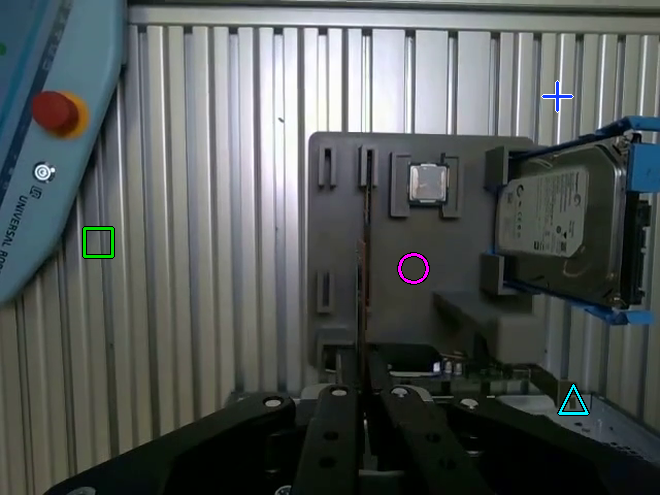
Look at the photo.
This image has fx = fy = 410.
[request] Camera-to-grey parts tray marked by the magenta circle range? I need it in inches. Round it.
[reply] 15
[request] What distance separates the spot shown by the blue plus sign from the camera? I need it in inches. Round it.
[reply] 15
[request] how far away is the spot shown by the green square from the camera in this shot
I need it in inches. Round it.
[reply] 14
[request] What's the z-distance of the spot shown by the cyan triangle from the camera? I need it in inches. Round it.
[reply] 15
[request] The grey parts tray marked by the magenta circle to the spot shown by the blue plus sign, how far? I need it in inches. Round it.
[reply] 8
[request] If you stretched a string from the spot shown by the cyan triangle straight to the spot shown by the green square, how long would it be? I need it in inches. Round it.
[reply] 18
